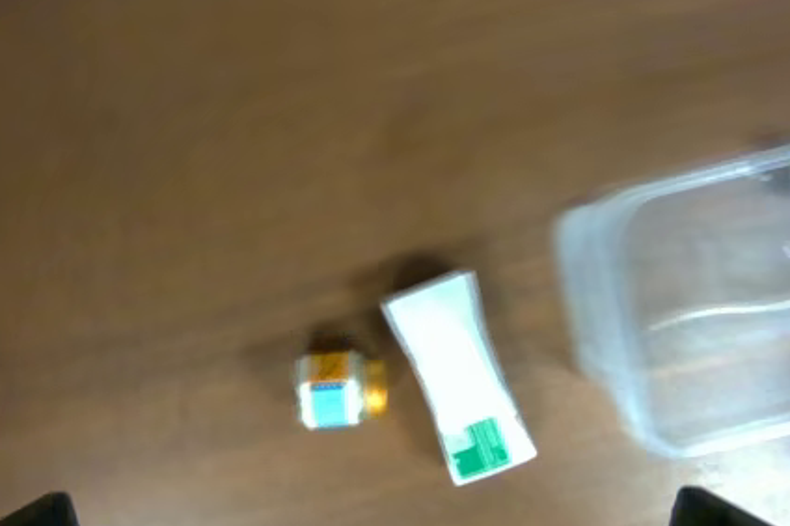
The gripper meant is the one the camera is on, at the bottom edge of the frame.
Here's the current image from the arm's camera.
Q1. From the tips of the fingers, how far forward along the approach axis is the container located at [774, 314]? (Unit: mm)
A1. about 276 mm

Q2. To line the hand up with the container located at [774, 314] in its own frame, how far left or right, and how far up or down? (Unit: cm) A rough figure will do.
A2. right by 25 cm, down by 10 cm

